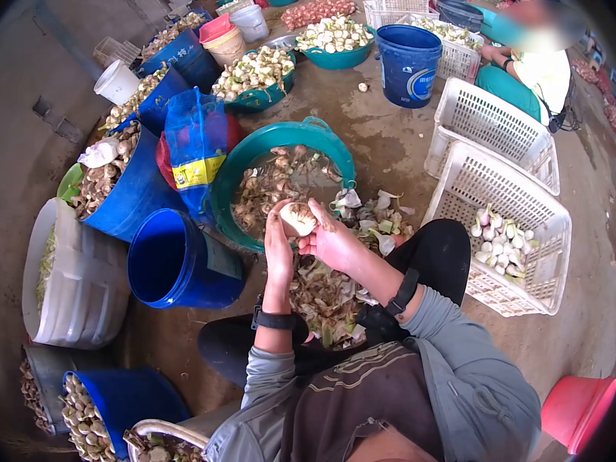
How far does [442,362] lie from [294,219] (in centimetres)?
29.4

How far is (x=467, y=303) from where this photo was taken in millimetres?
704

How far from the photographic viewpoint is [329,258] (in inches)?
15.58

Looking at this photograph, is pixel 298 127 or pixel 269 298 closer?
pixel 269 298

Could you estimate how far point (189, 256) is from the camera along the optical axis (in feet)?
1.910

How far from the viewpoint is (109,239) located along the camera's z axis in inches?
35.46

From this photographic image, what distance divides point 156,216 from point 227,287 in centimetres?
37.1

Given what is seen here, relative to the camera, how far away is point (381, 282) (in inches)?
13.30

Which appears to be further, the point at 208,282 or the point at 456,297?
the point at 208,282

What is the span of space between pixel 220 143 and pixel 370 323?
88.4 cm

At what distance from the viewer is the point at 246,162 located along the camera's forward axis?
0.972 m

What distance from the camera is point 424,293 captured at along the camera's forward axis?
0.323m

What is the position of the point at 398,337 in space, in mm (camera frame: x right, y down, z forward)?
(155, 177, 349)

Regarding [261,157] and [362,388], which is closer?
[362,388]

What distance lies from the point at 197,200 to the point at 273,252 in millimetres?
790

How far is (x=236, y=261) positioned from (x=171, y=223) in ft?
0.978

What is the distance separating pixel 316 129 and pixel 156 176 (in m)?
0.698

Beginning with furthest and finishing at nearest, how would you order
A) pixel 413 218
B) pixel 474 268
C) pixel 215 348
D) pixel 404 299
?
pixel 413 218, pixel 474 268, pixel 215 348, pixel 404 299

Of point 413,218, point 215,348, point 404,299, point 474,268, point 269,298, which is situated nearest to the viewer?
point 404,299

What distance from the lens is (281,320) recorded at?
35.4 cm

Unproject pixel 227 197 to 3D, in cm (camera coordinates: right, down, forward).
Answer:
(-32.9, -14.0, 92.8)

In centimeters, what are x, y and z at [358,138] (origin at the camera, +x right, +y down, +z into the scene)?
(24.5, -44.4, 105.9)

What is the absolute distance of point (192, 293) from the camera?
63.8 centimetres
